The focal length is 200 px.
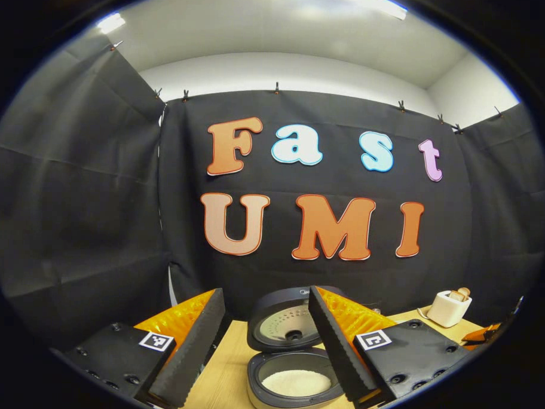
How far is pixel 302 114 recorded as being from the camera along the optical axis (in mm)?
860

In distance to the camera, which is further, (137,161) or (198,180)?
(198,180)

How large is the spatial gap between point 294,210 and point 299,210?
0.067 feet

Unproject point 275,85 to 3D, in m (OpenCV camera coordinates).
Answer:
(0.028, -0.780, 0.909)

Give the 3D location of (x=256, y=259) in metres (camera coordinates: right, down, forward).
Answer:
(-0.068, 0.272, 0.803)

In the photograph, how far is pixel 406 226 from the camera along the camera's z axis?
766mm

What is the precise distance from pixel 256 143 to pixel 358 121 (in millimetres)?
543

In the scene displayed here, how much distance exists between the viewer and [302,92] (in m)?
0.869

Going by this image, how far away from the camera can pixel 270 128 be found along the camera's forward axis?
2.840ft

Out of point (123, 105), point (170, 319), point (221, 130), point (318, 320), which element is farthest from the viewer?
point (221, 130)

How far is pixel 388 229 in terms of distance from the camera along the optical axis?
30.24 inches

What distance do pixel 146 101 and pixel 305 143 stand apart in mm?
853

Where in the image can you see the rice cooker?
(293, 374)

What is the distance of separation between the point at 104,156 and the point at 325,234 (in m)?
0.948

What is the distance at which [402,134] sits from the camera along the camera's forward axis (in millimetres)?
809

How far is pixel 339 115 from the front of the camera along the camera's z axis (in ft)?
2.746

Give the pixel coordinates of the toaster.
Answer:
(447, 308)

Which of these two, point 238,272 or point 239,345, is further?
point 238,272

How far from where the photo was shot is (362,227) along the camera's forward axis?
0.766 meters
